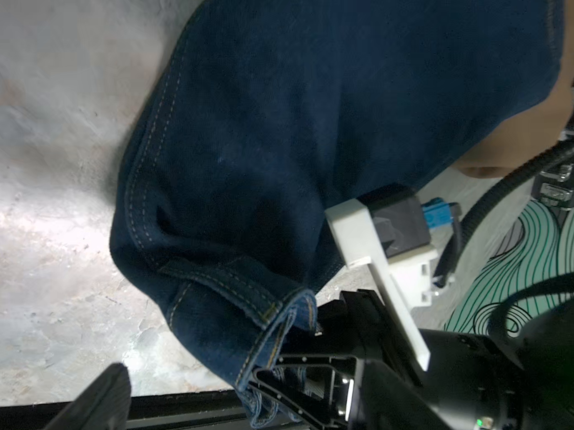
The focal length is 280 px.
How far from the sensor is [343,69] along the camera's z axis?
190mm

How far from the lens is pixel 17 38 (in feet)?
0.307

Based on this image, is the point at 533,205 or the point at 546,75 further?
the point at 533,205

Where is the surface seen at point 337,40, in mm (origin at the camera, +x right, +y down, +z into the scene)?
(30, -101, 176)

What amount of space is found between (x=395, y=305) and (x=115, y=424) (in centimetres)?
13.2

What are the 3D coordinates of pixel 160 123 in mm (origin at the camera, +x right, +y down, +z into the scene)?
(-66, -44, 136)

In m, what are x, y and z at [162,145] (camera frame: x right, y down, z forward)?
(-0.067, -0.035, 0.141)

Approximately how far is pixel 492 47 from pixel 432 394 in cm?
26.3

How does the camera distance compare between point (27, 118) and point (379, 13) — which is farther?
point (379, 13)

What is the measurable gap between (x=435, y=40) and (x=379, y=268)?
0.594 ft

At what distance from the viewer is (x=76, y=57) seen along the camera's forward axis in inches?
4.22

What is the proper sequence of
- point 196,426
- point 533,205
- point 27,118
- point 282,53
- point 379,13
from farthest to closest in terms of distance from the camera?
point 533,205 → point 196,426 → point 379,13 → point 282,53 → point 27,118

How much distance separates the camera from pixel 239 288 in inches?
5.05

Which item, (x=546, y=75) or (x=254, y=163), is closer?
(x=254, y=163)

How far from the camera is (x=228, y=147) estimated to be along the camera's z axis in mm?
159

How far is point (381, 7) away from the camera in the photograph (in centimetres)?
19.0

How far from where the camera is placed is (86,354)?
166mm

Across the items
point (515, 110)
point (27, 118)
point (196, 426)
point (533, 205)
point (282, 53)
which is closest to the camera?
point (27, 118)

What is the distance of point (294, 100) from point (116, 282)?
0.493ft

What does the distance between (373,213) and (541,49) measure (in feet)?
0.868

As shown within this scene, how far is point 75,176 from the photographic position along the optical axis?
12.4 cm

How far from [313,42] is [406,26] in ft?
0.285

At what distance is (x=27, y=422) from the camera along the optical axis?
0.158m
